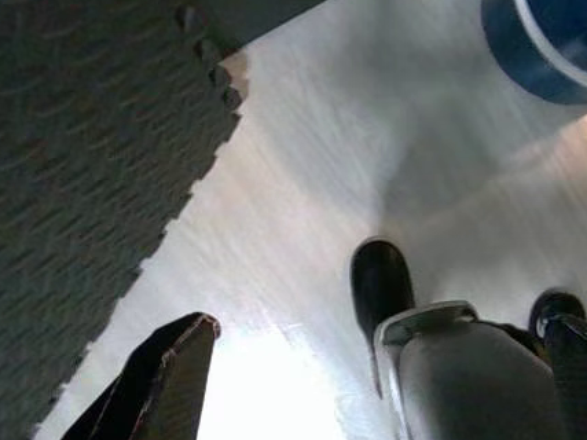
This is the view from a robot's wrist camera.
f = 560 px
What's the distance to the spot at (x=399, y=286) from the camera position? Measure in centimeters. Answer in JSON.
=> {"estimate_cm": 62.0}
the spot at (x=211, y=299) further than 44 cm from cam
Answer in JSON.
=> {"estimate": true}
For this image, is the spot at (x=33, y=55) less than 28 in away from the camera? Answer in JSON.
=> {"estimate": true}
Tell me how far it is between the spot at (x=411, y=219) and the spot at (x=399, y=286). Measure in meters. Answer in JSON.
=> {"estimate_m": 0.084}
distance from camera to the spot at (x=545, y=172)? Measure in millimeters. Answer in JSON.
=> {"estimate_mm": 644}
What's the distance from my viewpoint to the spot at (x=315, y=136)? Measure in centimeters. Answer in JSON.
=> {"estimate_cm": 65.6}
